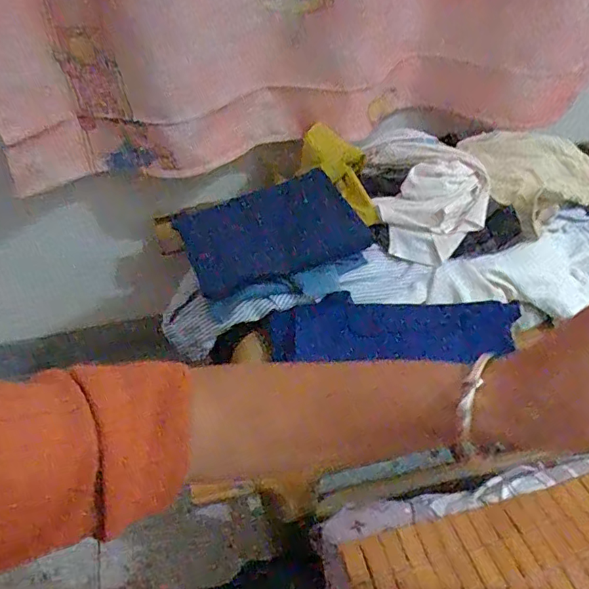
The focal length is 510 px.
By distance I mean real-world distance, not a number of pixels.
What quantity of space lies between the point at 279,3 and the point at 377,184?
1.111 feet

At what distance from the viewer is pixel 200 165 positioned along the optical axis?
0.870 metres

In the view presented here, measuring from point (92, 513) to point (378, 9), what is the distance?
3.222 feet

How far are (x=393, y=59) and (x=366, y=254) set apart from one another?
0.528 metres

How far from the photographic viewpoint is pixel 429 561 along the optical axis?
52.1 centimetres

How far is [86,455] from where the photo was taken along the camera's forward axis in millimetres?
263

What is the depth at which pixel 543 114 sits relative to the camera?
101.8cm

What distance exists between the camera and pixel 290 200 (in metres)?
0.682

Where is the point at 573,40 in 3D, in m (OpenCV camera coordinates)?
(0.533, -0.486, 0.972)

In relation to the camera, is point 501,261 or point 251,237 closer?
point 251,237

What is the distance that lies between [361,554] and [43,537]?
35.9 centimetres

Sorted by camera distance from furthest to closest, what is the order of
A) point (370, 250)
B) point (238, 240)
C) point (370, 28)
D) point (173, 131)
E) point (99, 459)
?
point (370, 28)
point (173, 131)
point (370, 250)
point (238, 240)
point (99, 459)

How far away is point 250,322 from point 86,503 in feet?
1.473

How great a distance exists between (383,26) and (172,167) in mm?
507

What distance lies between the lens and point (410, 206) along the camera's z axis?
0.750 meters

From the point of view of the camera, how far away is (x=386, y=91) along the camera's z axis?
1.018 metres

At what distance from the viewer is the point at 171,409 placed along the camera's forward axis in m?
0.281

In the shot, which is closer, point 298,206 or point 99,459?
point 99,459

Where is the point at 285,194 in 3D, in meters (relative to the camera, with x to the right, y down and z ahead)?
(-0.013, -0.134, 0.676)

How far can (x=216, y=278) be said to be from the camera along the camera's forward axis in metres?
0.700

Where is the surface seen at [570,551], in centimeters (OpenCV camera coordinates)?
(29.2, 27.2, 53.5)

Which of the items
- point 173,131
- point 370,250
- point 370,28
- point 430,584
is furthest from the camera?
point 370,28

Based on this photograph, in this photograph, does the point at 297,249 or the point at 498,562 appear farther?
the point at 297,249
